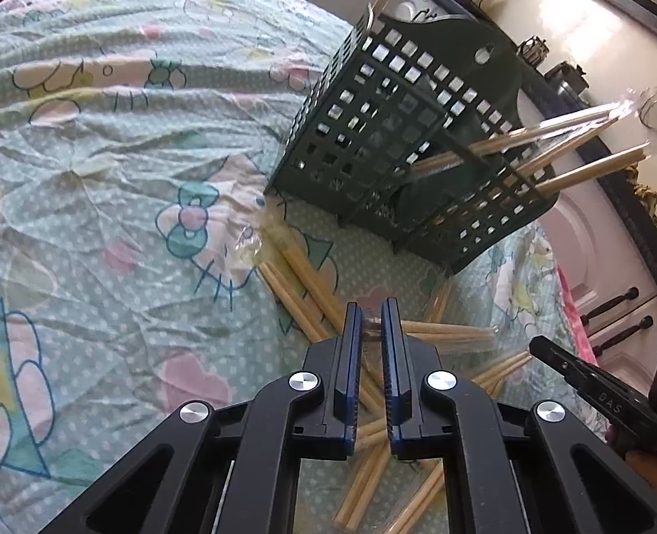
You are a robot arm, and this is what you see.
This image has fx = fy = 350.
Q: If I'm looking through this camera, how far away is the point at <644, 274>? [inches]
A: 15.8
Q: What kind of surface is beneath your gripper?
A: a patterned, cartoon-print cloth
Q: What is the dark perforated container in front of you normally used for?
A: holding utensils
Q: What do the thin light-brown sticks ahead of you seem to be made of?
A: wood or bamboo
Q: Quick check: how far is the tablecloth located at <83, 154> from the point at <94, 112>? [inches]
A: 1.4
